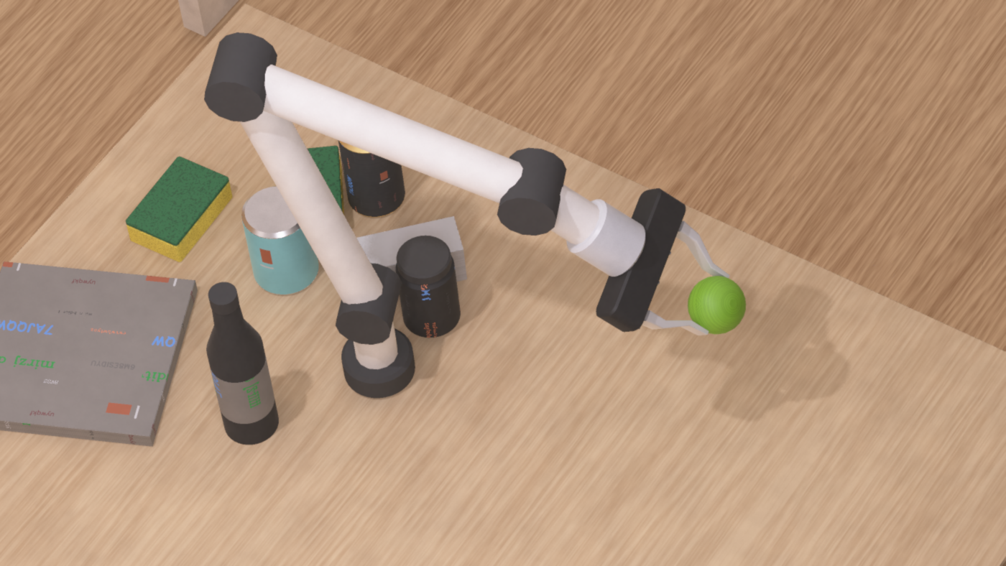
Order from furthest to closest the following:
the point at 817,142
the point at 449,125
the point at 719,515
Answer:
the point at 817,142 > the point at 449,125 > the point at 719,515

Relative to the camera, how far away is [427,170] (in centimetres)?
315.0

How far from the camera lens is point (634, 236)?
3.209 m

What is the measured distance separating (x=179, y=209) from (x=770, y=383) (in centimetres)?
70.1

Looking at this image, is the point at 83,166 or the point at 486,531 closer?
the point at 486,531

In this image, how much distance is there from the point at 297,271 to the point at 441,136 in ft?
1.443

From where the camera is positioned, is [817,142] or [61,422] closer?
[61,422]

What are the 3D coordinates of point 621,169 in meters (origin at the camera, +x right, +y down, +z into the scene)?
(0.174, -0.168, 4.699)

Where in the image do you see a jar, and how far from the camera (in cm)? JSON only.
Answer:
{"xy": [427, 286], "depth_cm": 343.8}

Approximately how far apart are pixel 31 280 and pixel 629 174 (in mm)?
1335

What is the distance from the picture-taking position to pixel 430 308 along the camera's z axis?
346.5 cm

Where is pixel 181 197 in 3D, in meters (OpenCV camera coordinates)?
(-0.365, -0.097, 3.613)

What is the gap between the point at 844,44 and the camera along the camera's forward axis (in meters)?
4.819

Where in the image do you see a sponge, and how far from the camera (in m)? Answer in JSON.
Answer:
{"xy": [179, 209], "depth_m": 3.603}

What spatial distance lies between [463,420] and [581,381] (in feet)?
0.449

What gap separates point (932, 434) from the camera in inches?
133.52

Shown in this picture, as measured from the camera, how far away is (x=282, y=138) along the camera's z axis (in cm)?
317.1

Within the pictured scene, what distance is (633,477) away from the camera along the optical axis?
3.383 metres

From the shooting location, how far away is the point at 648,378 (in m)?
3.460
